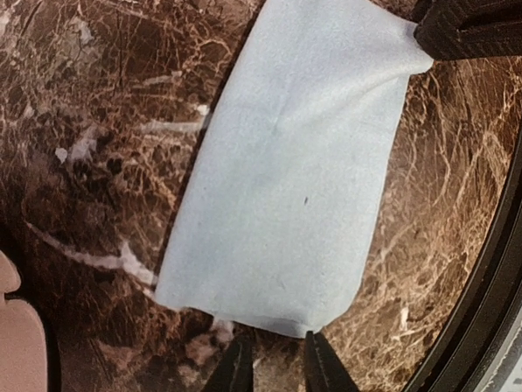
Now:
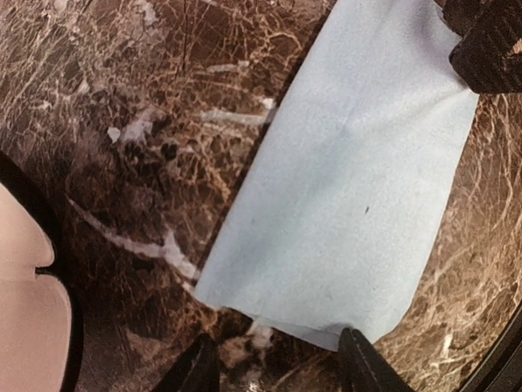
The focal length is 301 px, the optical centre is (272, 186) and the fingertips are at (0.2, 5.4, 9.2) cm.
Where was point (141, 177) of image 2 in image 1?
[91, 193]
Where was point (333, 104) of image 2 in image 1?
[263, 105]
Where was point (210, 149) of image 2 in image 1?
[152, 159]
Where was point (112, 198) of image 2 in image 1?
[67, 216]
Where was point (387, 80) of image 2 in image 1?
[316, 76]
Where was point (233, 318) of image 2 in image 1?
[195, 317]
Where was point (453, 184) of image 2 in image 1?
[388, 167]
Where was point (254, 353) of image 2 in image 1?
[220, 347]
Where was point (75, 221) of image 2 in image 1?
[35, 243]
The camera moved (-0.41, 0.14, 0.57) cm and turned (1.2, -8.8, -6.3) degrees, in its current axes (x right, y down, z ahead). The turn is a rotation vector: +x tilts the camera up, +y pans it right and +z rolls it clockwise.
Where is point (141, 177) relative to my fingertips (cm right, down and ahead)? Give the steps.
In image 1: (91, 193)
Lens distortion: too large to triangulate
Depth ≈ 9.5 cm
Right of the camera ≈ -4.4 cm
Down from the camera ≈ -0.3 cm
Offset = (right, down, depth) − fingertips = (-4.4, -0.3, 9.5) − (0.2, 5.4, 9.2) = (-4.6, -5.7, 0.3) cm
Between the fingers? no
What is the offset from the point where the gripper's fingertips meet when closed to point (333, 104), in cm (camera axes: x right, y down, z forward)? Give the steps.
In image 1: (263, 105)
Lens distortion: too large to triangulate
Depth ≈ 9.0 cm
Right of the camera ≈ 1.9 cm
Down from the camera ≈ -2.6 cm
Offset = (right, down, depth) − fingertips = (1.9, -2.6, 9.0) − (0.2, 5.4, 9.2) = (1.7, -8.0, -0.2) cm
Between the fingers? no
